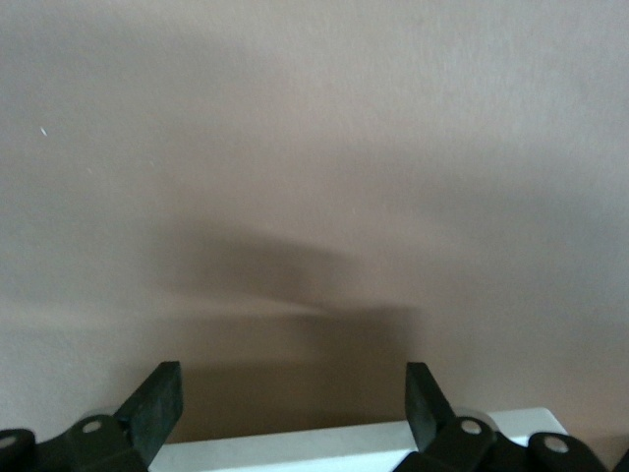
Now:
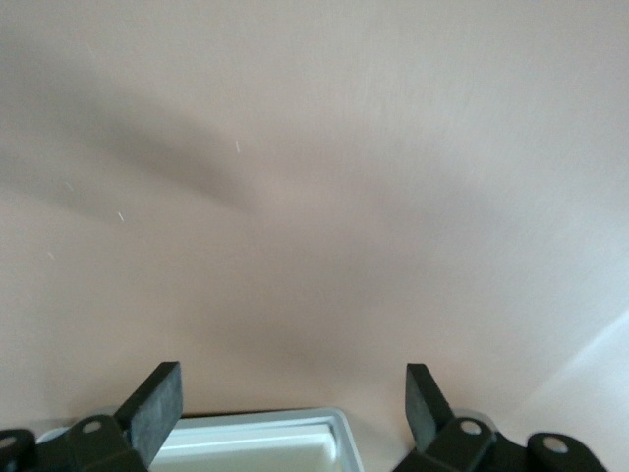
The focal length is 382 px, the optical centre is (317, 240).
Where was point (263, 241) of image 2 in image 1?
[269, 134]
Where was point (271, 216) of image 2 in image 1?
[270, 83]
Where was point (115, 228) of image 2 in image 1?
[38, 149]
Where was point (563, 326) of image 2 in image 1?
out of view
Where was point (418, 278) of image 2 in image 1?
[561, 168]
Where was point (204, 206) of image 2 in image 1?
[157, 83]
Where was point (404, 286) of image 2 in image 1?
[537, 187]
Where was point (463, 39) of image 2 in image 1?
out of view
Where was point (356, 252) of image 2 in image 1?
[434, 130]
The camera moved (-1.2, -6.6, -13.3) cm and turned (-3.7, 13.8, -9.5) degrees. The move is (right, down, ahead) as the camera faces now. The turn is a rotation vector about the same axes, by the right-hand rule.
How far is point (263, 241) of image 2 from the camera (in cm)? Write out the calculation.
In image 1: (269, 134)
Lens distortion: small
With the camera's turn undone = (269, 134) rotated by (3.7, -13.8, 9.5) degrees = (191, 85)
Parallax in y = 85 − 241 = -156 px
Pixels from centre = 85 − 240 = -155 px
Depth = (focal length × move down − pixels from centre × move ahead) / parallax = (382 × (-6.6) − (-155) × (-13.3)) / (-156) = (-2521.2 − 2061.5) / (-156) = -4582.7 / (-156) = 29.4 cm
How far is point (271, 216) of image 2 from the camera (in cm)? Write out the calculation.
In image 1: (270, 83)
Lens distortion: small
With the camera's turn undone = (270, 83) rotated by (3.7, -13.8, 9.5) degrees = (201, 30)
Parallax in y = 30 − 216 = -186 px
Pixels from centre = 30 − 240 = -210 px
Depth = (focal length × move down − pixels from centre × move ahead) / parallax = (382 × (-6.6) − (-210) × (-13.3)) / (-186) = (-2521.2 − 2793) / (-186) = -5314.2 / (-186) = 28.6 cm
